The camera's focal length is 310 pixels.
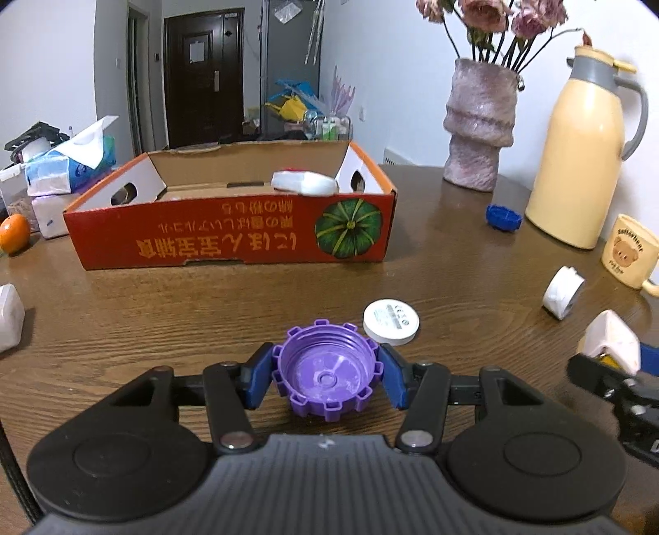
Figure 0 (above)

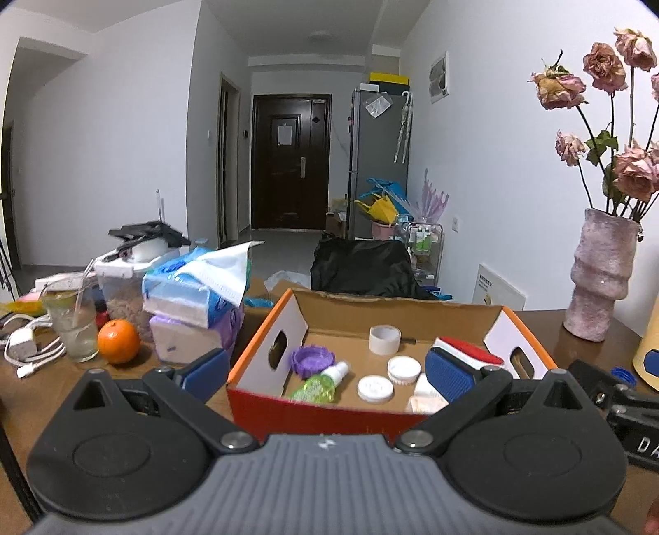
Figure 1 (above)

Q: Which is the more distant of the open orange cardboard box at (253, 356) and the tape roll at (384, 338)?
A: That's the tape roll.
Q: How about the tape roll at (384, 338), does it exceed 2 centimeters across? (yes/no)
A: yes
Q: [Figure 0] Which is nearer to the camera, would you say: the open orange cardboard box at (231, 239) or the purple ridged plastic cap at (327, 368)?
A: Should be the purple ridged plastic cap.
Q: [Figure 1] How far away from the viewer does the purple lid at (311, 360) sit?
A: About 37.0 centimeters from the camera.
